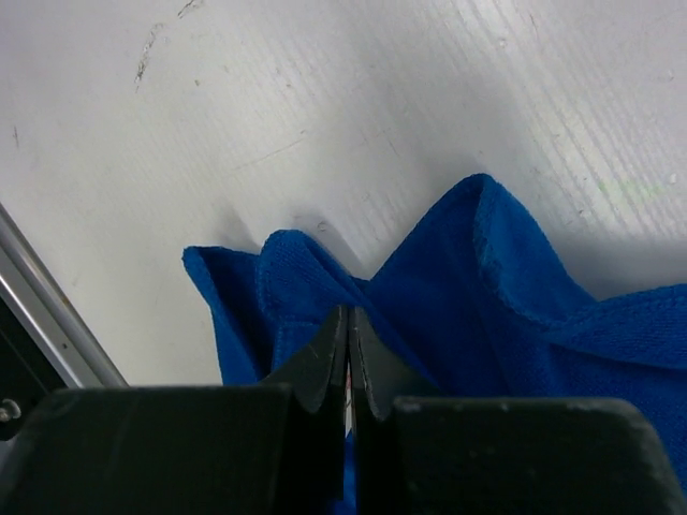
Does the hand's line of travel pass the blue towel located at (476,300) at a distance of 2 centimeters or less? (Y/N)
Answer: N
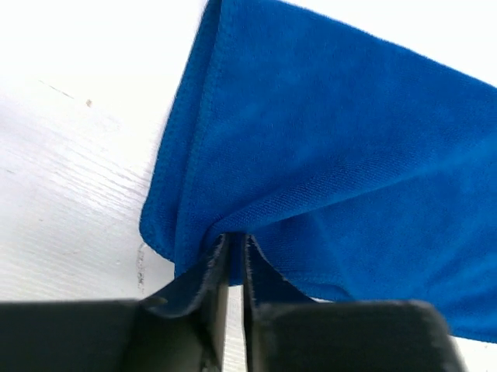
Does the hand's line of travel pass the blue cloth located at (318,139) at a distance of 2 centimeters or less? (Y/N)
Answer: N
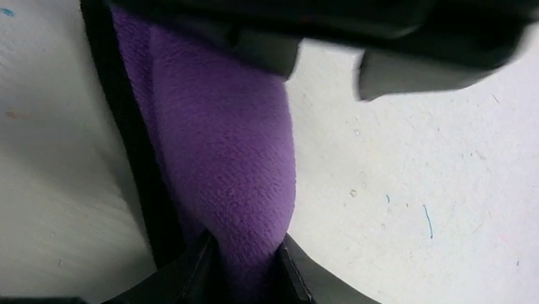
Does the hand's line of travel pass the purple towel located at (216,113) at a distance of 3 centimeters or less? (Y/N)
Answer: N
